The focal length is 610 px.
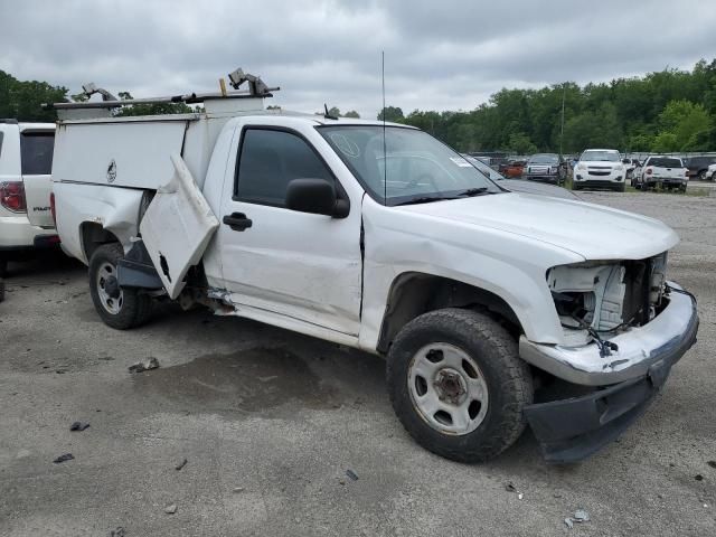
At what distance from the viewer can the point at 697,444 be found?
3.47 metres

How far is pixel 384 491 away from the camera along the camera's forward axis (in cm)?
307

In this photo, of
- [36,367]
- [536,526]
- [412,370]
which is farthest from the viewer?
[36,367]

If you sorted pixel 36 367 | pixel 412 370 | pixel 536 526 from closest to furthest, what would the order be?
1. pixel 536 526
2. pixel 412 370
3. pixel 36 367

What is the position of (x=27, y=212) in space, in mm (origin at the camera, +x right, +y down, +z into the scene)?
(-3834, -655, 7020)

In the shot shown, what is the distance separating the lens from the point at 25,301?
675 centimetres

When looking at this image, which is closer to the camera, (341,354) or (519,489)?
(519,489)

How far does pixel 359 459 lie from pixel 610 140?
2713 centimetres

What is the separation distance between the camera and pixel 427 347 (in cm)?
329

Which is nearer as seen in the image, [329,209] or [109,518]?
[109,518]

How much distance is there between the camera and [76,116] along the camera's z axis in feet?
20.2

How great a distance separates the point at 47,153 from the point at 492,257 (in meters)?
6.29

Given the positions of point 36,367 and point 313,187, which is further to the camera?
point 36,367

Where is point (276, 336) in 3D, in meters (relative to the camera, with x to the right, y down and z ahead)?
(-0.72, 0.60, 5.39)

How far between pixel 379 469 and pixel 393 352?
63cm

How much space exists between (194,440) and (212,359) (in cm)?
137

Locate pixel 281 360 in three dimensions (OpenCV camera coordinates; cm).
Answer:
(-61, 74, 485)

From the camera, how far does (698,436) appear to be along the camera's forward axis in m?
3.55

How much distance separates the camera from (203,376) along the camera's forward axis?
180 inches

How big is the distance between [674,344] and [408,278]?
1466 mm

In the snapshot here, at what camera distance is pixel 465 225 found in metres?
3.19

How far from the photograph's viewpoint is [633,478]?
317 centimetres

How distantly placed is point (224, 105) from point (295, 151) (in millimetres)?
993
